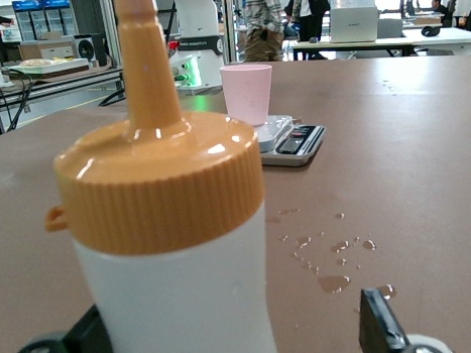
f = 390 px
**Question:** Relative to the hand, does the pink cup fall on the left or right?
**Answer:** Left

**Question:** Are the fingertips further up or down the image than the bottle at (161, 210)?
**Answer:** Down

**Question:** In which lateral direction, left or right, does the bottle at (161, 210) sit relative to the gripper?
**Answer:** Left

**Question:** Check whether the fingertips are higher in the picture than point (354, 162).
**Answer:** No

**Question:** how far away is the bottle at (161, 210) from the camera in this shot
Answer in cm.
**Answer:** 9.0 cm

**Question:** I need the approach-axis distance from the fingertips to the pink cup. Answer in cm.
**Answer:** 39.6 cm

